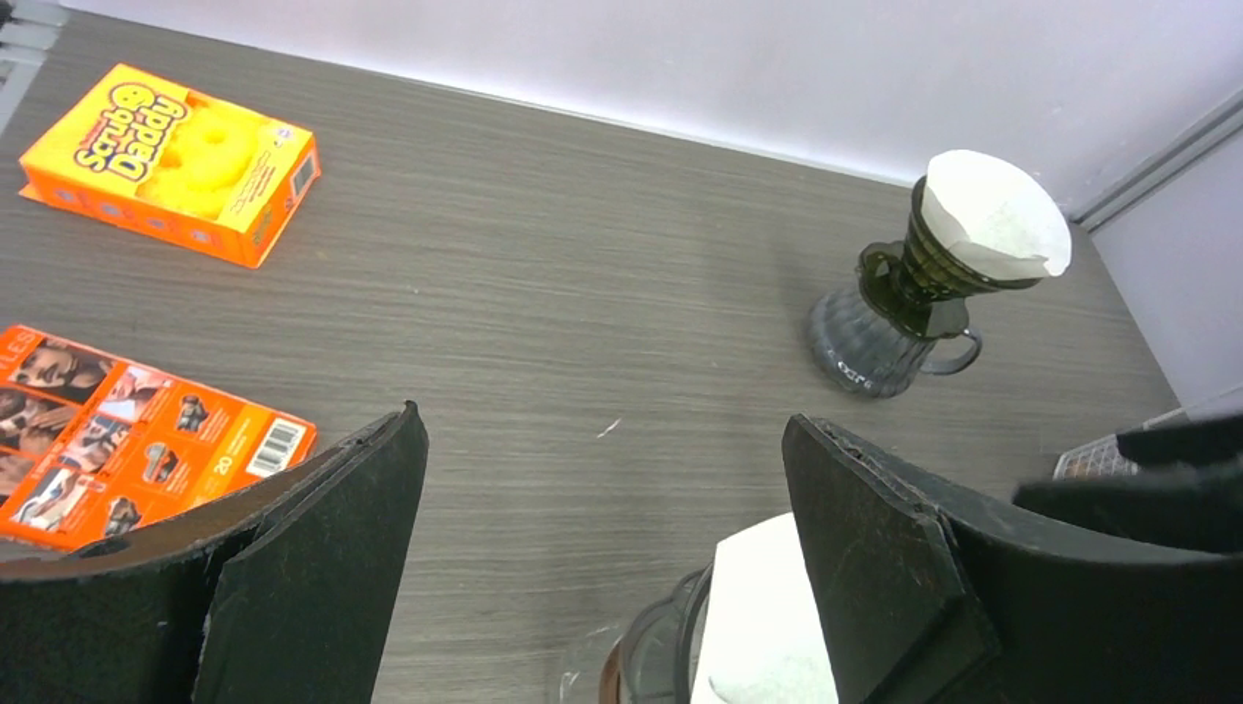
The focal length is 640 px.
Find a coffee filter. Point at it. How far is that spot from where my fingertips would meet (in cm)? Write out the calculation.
Where the fingertips would meet: pixel (608, 431), depth ≈ 14.9 cm
Coffee filter: pixel (994, 219), depth ≈ 41.7 cm
Ahead = object depth - fingertip depth = 41.7 - 14.9 = 26.8 cm
Right of the fingertips ≈ 25.0 cm
Down from the fingertips ≈ -10.7 cm
Distance = √(ahead² + right² + down²) = √(26.8² + 25.0² + (-10.7)²) = 38.2 cm
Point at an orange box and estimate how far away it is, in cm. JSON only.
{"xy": [166, 162], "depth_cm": 41.5}
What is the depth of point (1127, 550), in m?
0.069
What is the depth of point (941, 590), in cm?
8.0
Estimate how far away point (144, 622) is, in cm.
6.0
